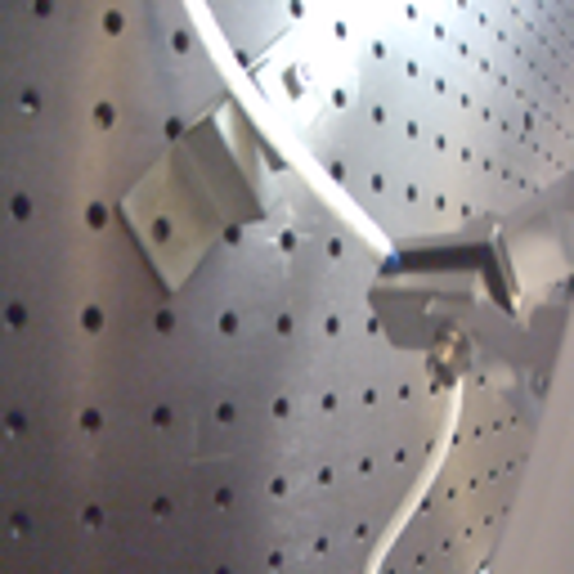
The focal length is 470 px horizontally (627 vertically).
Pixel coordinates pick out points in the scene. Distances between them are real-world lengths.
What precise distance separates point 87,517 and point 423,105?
0.213 metres

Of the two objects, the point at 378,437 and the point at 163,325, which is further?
the point at 378,437

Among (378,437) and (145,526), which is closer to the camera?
(145,526)

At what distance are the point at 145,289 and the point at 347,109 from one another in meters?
0.108

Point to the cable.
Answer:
(293,159)

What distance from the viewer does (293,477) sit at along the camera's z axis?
0.191 m

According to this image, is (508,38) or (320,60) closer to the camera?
(320,60)

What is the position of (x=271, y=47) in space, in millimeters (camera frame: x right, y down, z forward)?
(-8, -71, 174)

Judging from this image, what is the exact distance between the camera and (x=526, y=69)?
0.314 m

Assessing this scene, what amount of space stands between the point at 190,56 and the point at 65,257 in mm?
69

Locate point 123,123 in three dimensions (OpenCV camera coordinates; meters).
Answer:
(-0.055, -0.042, 0.145)

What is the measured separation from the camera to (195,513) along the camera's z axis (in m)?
0.165

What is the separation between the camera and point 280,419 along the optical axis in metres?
0.186

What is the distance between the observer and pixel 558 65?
355 millimetres

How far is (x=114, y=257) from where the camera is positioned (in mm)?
146

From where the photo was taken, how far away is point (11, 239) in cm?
12.5

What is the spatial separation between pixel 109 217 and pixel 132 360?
1.43 inches

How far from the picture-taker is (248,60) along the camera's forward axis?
0.572ft
